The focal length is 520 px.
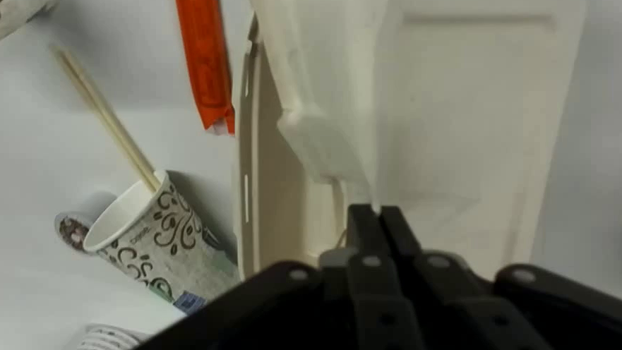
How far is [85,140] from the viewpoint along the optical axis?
448mm

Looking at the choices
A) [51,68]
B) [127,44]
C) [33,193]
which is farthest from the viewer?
[33,193]

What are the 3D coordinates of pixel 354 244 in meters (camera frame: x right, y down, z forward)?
(0.012, 0.020, 0.146)

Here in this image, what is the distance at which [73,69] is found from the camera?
0.407 m

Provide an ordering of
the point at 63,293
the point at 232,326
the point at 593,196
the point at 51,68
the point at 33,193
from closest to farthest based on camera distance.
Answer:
the point at 232,326, the point at 593,196, the point at 51,68, the point at 33,193, the point at 63,293

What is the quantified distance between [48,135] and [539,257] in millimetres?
418

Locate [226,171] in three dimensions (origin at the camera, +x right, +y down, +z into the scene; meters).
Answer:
(-0.070, -0.003, 0.421)

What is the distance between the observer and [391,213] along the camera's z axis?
160 millimetres

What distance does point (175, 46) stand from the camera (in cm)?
37.0

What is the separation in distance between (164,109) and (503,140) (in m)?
0.294

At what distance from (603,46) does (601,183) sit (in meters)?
0.089

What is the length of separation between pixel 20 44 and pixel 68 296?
0.316 metres

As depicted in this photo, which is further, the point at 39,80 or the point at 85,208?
the point at 85,208

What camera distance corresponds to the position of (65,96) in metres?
0.427

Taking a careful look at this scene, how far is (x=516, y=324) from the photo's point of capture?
0.320 feet

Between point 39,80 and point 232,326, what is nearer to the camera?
point 232,326

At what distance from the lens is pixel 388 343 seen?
9.1 cm

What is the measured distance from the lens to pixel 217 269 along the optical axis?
441 mm

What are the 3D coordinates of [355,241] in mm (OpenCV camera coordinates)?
(12, 19, 146)

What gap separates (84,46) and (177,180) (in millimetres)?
130

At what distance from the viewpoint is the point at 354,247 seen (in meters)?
0.143

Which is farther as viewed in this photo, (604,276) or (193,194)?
(193,194)
